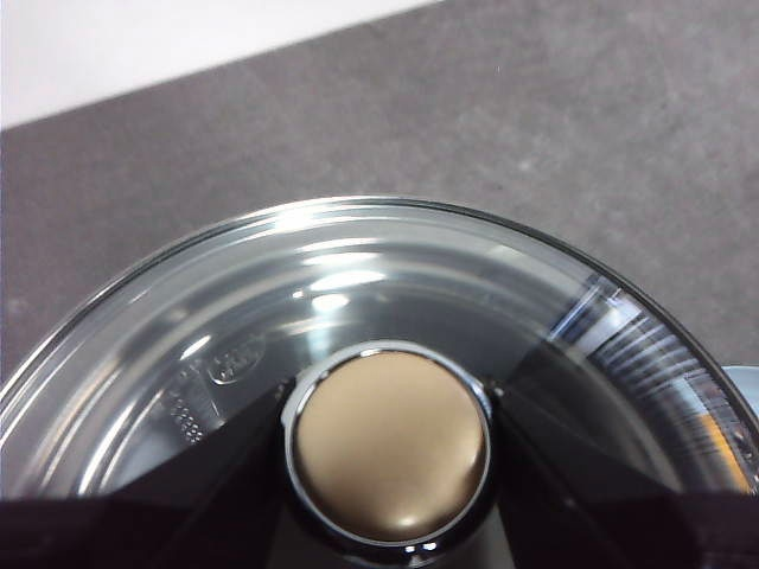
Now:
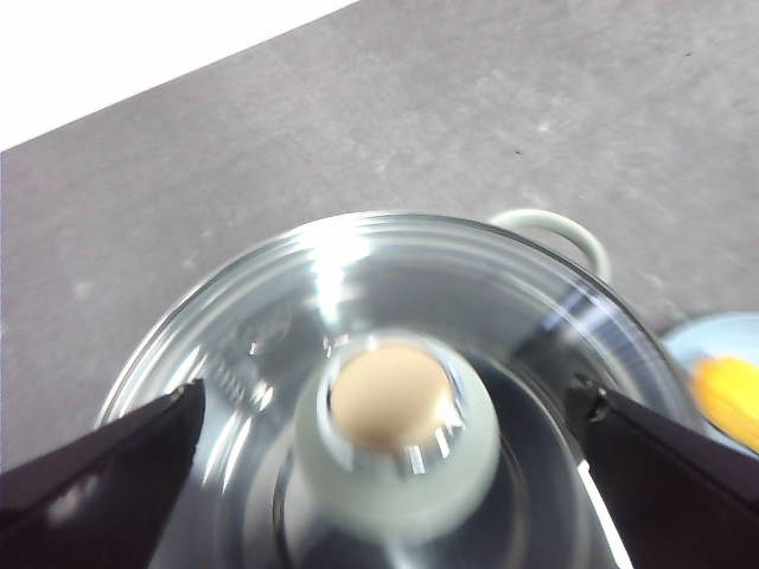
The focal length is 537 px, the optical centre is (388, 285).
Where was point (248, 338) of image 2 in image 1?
[213, 368]
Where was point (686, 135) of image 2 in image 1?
[664, 183]
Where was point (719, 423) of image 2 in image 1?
hidden
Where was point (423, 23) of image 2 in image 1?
[406, 55]
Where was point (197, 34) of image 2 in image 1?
[170, 45]
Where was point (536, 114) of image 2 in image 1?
[518, 152]
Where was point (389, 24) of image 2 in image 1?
[371, 53]
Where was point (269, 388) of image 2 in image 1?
hidden
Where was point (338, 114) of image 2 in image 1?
[316, 137]
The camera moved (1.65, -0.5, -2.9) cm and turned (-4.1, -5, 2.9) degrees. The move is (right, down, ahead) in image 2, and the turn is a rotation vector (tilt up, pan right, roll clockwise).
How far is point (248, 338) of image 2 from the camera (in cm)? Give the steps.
Same point in image 1: (213, 368)
Lens distortion: small
Without the rotation = (213, 368) rotated by (4.1, 5, -2.9) degrees = (268, 335)
Disparity in x = 268 - 248 = 20 px
Pixels from centre = 268 - 388 = -120 px
Depth = (focal length * move right - pixels from centre * move ahead) / disparity = (537 * 1.65 - (-120) * (-2.9)) / 20 = (886.05 - 348) / 20 = 538.05 / 20 = 26.9 cm
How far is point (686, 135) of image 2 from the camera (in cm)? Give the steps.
Same point in image 1: (664, 183)
Lens distortion: small
Without the rotation = (664, 183) rotated by (4.1, 5, -2.9) degrees = (725, 120)
Disparity in x = 725 - 686 = 39 px
Pixels from centre = 725 - 388 = 337 px
Depth = (focal length * move right - pixels from centre * move ahead) / disparity = (537 * 1.65 - 337 * (-2.9)) / 39 = (886.05 - (-977.3)) / 39 = 1863.35 / 39 = 47.8 cm
